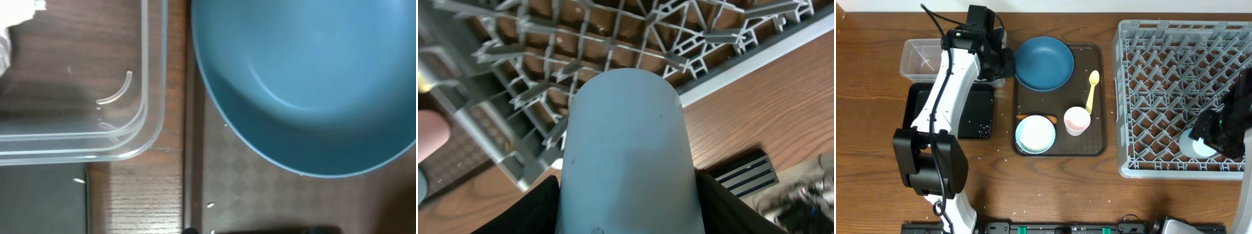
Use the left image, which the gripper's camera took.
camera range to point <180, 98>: 23.1 centimetres
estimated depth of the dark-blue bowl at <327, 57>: 24.2 centimetres
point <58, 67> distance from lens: 21.7 centimetres
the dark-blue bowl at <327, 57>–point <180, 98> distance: 12.0 centimetres
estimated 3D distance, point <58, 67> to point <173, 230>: 14.0 centimetres
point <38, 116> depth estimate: 21.7 centimetres
